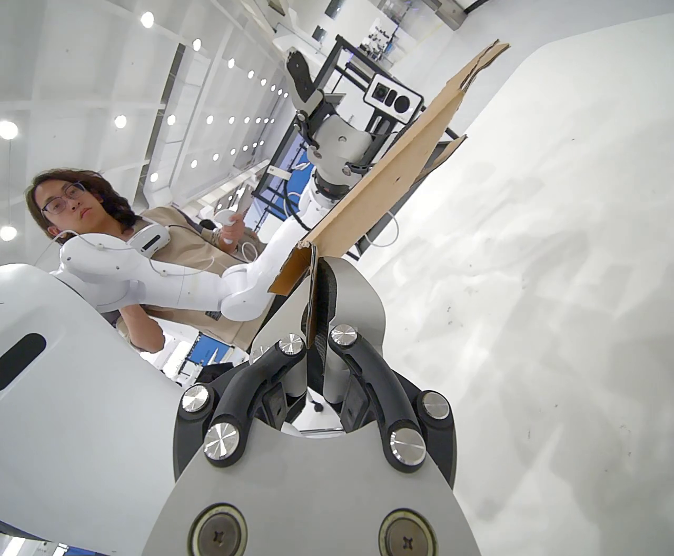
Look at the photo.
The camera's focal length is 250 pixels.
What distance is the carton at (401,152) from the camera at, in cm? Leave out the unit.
12.2
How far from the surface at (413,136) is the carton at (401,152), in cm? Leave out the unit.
1.0
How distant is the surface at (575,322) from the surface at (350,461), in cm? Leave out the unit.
25.4
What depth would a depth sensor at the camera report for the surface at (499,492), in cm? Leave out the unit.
18.3
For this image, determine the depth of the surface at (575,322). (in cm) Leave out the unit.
19.5
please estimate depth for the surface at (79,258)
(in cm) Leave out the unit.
42.9
